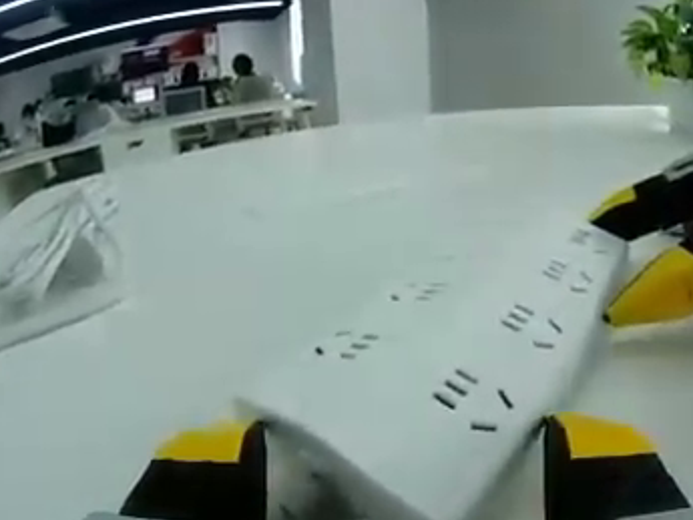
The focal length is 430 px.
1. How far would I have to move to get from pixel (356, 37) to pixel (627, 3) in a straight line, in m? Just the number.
1.82
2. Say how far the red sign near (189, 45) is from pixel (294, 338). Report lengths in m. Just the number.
5.67
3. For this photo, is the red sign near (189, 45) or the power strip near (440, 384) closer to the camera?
power strip
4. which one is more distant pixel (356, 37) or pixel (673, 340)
pixel (356, 37)
